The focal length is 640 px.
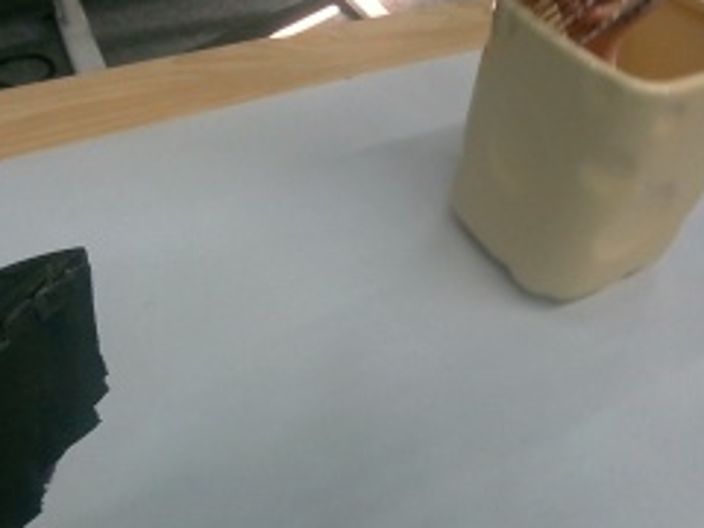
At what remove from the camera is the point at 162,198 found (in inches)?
11.90

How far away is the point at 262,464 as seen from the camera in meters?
0.218

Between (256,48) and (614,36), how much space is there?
28.0cm

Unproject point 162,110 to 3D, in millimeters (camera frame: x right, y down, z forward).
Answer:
(-115, -93, 382)

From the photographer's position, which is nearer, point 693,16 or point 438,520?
point 438,520

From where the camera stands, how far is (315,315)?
0.263m

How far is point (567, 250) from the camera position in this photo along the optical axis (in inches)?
9.75

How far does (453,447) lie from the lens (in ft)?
0.750

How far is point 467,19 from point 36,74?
49.36 inches

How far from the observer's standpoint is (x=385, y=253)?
0.952ft

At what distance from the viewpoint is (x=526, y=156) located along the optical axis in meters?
0.239

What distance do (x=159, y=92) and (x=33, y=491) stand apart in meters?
0.359

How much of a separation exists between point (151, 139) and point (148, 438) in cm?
17.0

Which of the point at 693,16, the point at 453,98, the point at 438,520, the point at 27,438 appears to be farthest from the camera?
the point at 453,98

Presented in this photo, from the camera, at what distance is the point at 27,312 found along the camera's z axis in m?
0.073

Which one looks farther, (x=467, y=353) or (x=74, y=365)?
(x=467, y=353)

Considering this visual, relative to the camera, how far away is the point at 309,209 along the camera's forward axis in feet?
0.999

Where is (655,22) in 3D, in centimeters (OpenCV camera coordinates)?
(12.6, -10.1, 26.2)

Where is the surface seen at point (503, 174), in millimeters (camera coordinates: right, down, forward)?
(61, -36, 256)

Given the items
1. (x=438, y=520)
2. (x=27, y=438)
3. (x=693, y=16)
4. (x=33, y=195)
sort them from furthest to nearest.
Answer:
(x=33, y=195) > (x=693, y=16) > (x=438, y=520) > (x=27, y=438)

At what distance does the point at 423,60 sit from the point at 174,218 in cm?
23.8

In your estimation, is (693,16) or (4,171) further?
(4,171)
